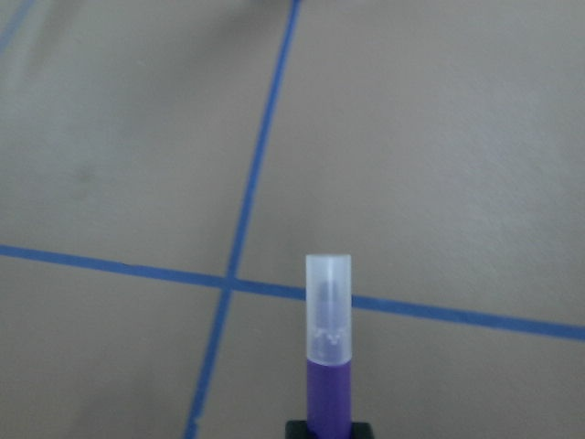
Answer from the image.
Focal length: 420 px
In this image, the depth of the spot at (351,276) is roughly 336 mm.
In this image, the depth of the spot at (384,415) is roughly 287 mm.
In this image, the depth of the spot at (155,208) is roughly 396 mm.
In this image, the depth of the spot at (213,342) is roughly 329 mm.
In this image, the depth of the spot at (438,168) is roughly 368 mm.
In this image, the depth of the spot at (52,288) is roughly 375 mm.
